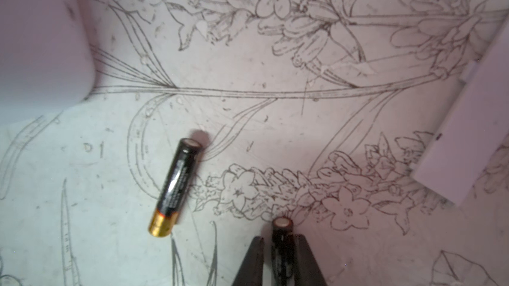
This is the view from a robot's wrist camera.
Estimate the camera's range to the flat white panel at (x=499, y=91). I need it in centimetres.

The depth is 8.4cm.

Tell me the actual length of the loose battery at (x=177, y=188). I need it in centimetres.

It measures roughly 4.5cm.

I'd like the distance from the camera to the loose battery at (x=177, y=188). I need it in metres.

It's about 0.090m away.

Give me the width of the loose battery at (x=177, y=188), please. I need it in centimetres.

My estimate is 1.1cm.

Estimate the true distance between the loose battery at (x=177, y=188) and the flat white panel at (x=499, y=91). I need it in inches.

That's roughly 5.6in.

